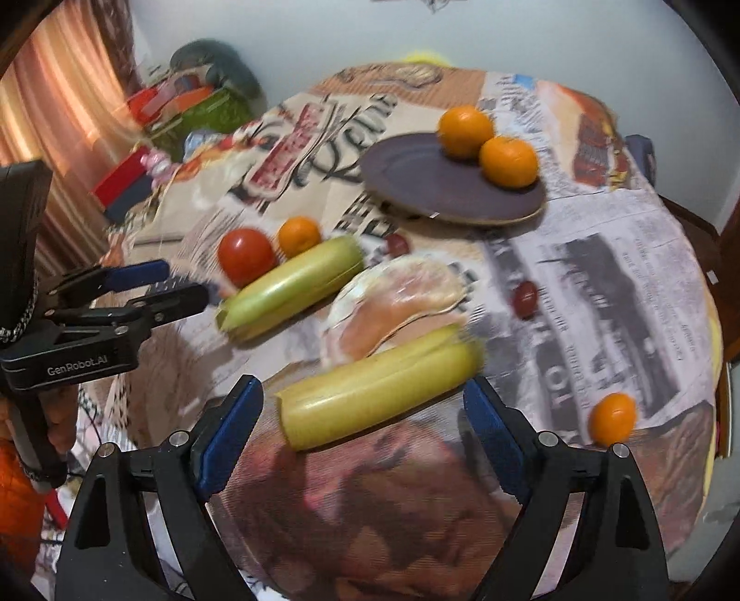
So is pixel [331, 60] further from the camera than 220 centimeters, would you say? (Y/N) N.
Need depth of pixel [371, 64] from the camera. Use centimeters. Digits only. 46
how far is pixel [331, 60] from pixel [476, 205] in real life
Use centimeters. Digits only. 137
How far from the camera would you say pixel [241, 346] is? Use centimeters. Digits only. 19
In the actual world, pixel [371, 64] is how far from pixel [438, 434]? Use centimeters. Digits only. 68
